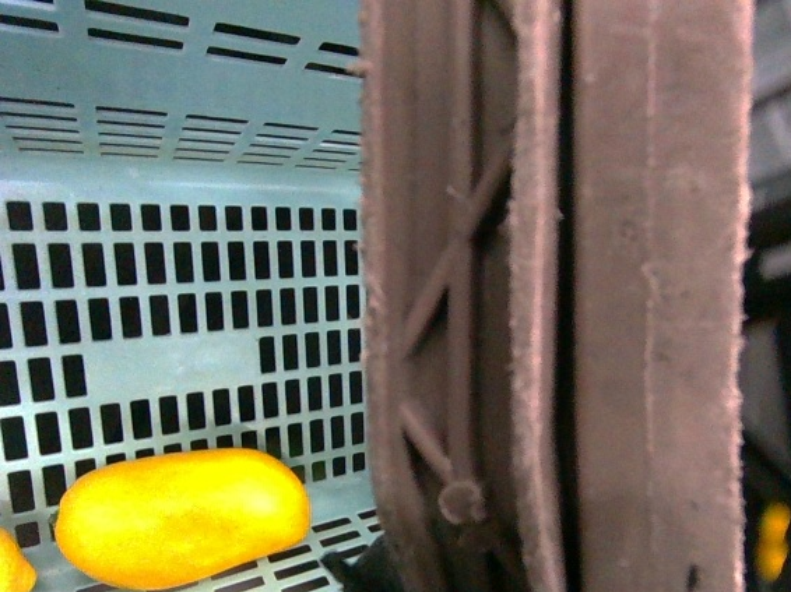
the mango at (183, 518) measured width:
0.061 m.
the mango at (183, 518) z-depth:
0.256 m.
